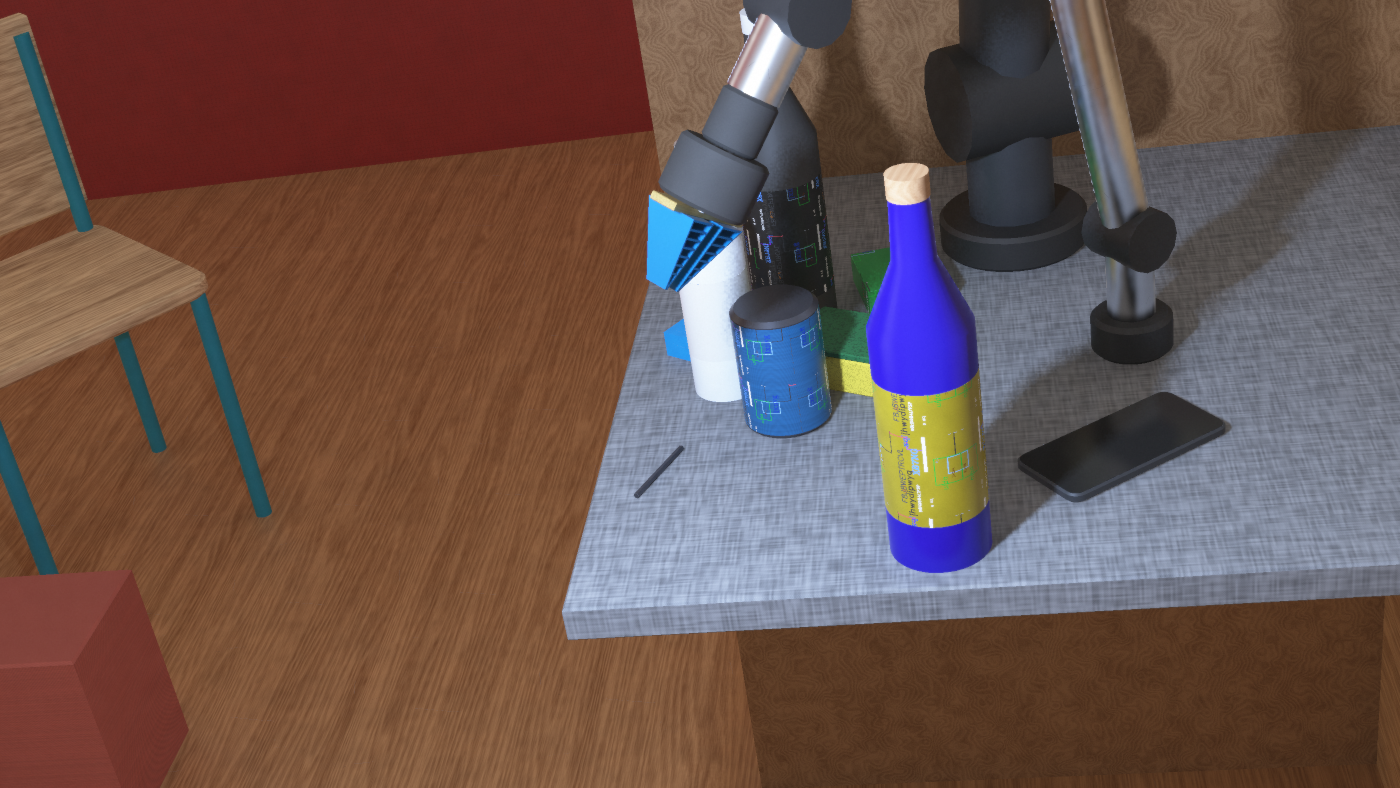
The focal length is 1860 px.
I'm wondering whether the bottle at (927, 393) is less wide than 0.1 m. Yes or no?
yes

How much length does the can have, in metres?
0.13 m

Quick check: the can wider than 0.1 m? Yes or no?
no

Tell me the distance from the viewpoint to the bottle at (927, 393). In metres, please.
1.28 m

